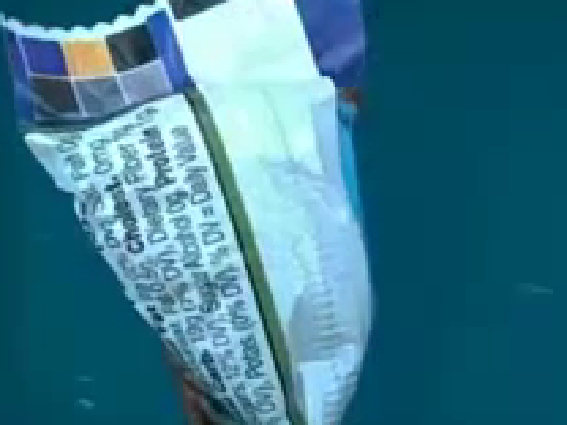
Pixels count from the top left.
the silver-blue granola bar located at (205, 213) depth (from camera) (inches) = 3.6
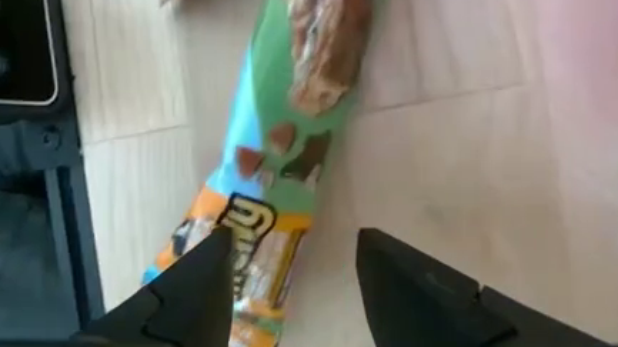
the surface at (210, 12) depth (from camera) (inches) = 5.4
